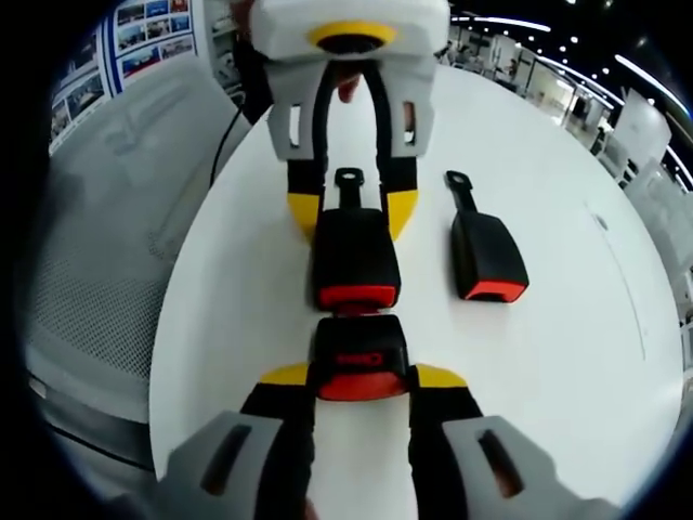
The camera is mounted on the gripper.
Of point 277,349 and point 196,290, the camera is farther from point 196,290.
Of point 274,260 and point 532,211, the lower depth value goes to point 274,260.
From where the picture was taken, point 535,377 is about 116 mm away.
The depth of point 517,267 is 132 mm.
